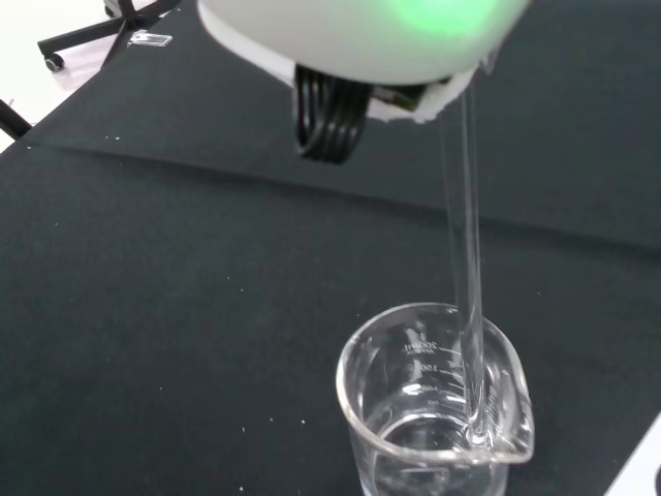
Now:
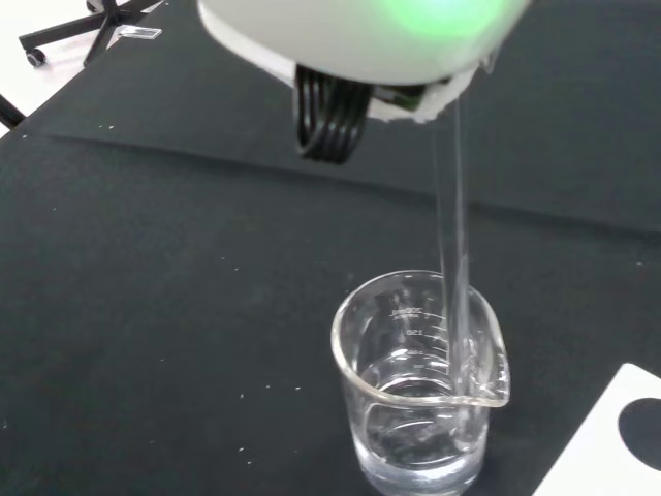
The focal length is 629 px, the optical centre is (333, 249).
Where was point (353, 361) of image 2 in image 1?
[361, 401]
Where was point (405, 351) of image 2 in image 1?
[418, 387]
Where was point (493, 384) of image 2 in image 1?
[515, 433]
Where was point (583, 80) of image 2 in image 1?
[609, 88]
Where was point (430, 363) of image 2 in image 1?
[445, 398]
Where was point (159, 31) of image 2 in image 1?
[170, 38]
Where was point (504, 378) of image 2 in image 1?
[528, 427]
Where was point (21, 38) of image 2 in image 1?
[39, 44]
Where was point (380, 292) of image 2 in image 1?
[392, 326]
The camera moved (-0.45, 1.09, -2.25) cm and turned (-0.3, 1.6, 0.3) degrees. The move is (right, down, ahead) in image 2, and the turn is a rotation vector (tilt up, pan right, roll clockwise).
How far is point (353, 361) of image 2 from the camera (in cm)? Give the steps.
In image 1: (361, 401)
Lens distortion: small
With the camera's turn undone = (361, 401) rotated by (0.3, -1.6, -0.3) degrees = (344, 397)
Disparity in y = 397 - 361 = 36 px
Pixels from centre = 397 - 249 = 148 px
Depth = (focal length * move down - pixels from centre * move ahead) / disparity = (629 * 1.09 - 148 * (-2.25)) / 36 = (685.61 - (-333)) / 36 = 1018.61 / 36 = 28.3 cm
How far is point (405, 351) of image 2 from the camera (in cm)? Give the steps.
In image 1: (418, 387)
Lens distortion: small
With the camera's turn undone = (418, 387) rotated by (0.3, -1.6, -0.3) degrees = (401, 383)
Disparity in y = 383 - 351 = 32 px
Pixels from centre = 383 - 249 = 134 px
Depth = (focal length * move down - pixels from centre * move ahead) / disparity = (629 * 1.09 - 134 * (-2.25)) / 32 = (685.61 - (-301.5)) / 32 = 987.11 / 32 = 30.8 cm
